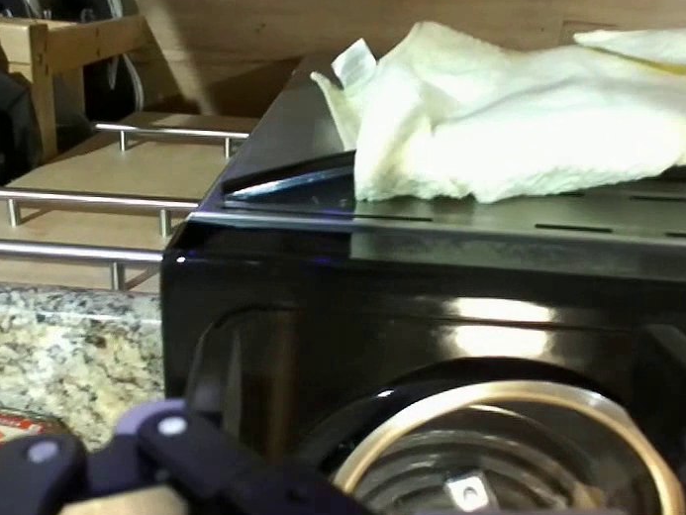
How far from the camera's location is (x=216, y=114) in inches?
46.85

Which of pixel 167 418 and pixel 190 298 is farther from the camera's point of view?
pixel 190 298

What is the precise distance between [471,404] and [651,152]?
6.03 inches

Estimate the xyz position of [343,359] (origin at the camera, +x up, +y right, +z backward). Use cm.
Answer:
(-4.6, 0.0, -33.0)

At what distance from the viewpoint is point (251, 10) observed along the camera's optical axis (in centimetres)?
113.2

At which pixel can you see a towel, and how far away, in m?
[538, 115], 0.371 m

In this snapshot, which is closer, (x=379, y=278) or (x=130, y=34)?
(x=379, y=278)

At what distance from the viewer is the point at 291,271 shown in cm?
31.4

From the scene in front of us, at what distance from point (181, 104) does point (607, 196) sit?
0.91 m

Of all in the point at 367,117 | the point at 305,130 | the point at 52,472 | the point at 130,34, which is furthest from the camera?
the point at 130,34

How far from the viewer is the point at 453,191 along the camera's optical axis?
0.37 metres

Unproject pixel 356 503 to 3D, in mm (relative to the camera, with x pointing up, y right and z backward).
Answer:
(-31, 2, -89)

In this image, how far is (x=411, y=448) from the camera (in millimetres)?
337

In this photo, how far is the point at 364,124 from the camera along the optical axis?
376mm

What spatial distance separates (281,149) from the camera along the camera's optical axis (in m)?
0.44

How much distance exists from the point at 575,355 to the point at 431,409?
0.07m

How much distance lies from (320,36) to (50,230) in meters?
0.69

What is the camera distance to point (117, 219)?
23.19 inches
